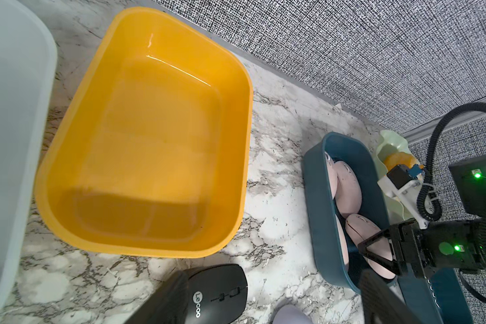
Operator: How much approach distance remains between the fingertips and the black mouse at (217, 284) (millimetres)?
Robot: Something like 87 mm.
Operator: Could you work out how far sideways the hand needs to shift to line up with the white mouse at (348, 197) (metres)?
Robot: Roughly 0.141 m to the right.
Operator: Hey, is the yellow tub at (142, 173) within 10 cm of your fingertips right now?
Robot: nope
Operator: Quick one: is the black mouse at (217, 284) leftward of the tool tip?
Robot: yep
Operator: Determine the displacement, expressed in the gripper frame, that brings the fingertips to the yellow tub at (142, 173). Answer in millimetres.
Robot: Move the gripper 139 mm to the left, 39 mm down and 146 mm forward.
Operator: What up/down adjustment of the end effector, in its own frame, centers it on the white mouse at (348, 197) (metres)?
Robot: You'd move 0.157 m down.
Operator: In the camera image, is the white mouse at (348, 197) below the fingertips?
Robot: Nope.
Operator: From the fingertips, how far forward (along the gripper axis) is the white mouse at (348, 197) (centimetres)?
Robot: Approximately 26.3 cm.
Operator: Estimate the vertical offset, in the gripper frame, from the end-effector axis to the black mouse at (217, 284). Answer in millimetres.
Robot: Move 130 mm down.
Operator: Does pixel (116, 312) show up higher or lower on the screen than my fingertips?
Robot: Pixel (116, 312) is lower in the photo.
